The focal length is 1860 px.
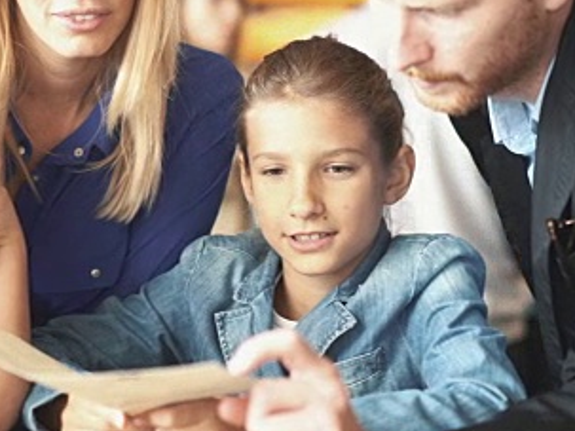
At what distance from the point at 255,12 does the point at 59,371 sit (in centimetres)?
574

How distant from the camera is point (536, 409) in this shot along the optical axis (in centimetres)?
178

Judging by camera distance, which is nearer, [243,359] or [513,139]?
[243,359]

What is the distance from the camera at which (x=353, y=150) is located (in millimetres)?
2177

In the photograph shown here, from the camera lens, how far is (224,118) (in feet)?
8.15

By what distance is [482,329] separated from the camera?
203 cm

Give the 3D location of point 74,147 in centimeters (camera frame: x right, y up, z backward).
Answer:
(-28, 9, -244)

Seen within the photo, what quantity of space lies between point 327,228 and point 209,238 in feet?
0.71

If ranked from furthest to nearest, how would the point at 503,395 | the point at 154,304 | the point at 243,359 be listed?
1. the point at 154,304
2. the point at 503,395
3. the point at 243,359

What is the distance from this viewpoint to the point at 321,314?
213 cm

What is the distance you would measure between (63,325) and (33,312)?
0.64 ft

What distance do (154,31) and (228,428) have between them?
68 cm

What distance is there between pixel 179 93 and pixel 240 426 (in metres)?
0.73

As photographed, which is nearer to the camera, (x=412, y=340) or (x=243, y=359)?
(x=243, y=359)

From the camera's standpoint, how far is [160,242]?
2.41 metres

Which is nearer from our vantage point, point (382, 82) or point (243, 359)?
point (243, 359)

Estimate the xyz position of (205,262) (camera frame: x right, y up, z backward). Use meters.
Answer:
(-0.10, -0.06, -2.26)

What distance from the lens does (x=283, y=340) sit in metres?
1.64

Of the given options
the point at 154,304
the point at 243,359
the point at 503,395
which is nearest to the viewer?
the point at 243,359

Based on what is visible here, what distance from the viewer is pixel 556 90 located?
6.68 feet

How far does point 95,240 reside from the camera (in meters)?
2.43

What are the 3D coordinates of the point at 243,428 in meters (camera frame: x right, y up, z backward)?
(-0.04, -0.21, -1.88)

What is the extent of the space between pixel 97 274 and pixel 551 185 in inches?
26.0
